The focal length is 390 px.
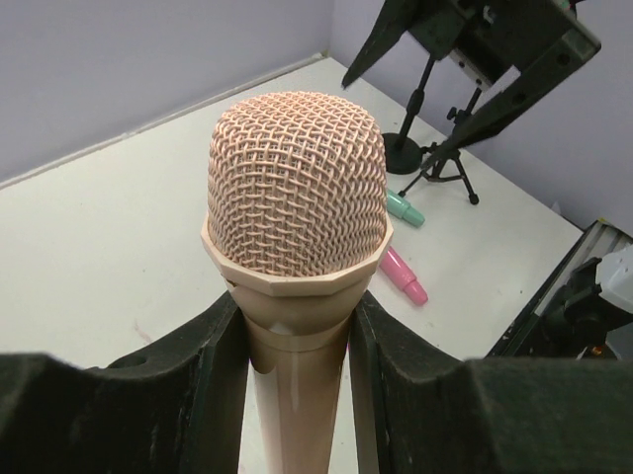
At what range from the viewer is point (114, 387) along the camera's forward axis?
44 mm

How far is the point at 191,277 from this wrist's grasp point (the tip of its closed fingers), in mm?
469

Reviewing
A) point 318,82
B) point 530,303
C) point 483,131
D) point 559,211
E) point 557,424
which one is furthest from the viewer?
point 318,82

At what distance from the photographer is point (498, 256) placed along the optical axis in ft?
2.223

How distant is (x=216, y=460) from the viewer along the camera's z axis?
0.085m

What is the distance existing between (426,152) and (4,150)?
0.748 meters

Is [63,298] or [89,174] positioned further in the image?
[89,174]

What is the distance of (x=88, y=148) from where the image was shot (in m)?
0.700

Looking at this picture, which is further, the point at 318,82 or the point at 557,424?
the point at 318,82

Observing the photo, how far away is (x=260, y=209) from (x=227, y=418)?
0.054 metres

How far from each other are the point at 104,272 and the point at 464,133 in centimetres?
52.4

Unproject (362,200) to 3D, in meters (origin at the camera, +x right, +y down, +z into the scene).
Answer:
(0.010, -0.009, 0.089)

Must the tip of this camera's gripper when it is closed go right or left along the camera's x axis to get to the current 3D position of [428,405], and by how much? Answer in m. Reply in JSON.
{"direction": "right", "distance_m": 0.020}

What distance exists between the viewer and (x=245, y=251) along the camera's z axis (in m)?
0.088

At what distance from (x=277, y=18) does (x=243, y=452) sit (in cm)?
82.5

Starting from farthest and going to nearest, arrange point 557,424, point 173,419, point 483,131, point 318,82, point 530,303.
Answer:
point 318,82 → point 530,303 → point 483,131 → point 173,419 → point 557,424

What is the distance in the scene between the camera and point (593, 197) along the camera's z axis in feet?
2.432

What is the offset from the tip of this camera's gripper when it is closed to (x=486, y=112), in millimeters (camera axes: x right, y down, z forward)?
(124, -110, 121)

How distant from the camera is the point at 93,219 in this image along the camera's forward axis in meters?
0.615

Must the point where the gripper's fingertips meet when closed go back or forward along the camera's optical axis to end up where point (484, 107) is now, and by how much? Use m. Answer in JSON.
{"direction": "forward", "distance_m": 0.121}

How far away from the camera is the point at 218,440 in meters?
0.087

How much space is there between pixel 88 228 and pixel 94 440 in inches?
25.71

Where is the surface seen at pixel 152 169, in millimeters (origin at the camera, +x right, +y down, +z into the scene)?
(-298, -130, 692)

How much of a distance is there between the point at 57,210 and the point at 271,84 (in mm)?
517

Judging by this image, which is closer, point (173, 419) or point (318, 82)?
point (173, 419)

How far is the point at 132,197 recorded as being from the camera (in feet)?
2.135

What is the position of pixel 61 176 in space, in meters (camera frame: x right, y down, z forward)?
(-0.441, -0.112, 0.657)
